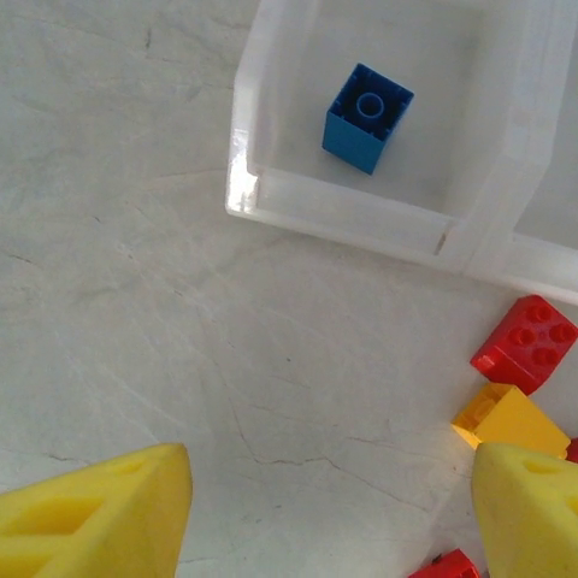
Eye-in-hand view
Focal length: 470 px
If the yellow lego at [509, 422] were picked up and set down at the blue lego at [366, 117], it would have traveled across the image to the left.
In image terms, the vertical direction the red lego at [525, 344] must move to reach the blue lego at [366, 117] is up.
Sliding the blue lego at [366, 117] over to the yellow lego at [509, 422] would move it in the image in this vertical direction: down.
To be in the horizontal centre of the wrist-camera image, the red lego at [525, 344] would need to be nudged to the left.
